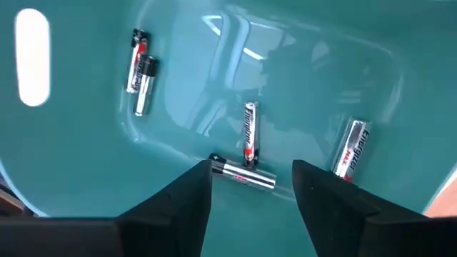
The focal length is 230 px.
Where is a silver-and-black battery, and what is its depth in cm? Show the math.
Position in the image: (148, 72)
Edge pixels: (142, 115), (150, 56)
Size in pixels = sqrt((150 - 142)^2 + (115 - 56)^2) = 60 px
Actual size ≈ 4.3 cm
Depth = focal length * actual size / size in pixels = 230 * 4.3 / 60 = 16.5 cm
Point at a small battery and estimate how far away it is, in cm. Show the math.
Position in the image: (354, 139)
Edge pixels: (340, 144), (361, 152)
Size in pixels = sqrt((361 - 340)^2 + (152 - 144)^2) = 22 px
Actual size ≈ 1.3 cm
Depth = focal length * actual size / size in pixels = 230 * 1.3 / 22 = 13.6 cm
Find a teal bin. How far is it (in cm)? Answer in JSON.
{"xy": [335, 60], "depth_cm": 13.9}
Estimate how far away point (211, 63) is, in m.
0.156
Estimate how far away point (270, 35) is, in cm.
14.2
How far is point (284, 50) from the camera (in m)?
0.143
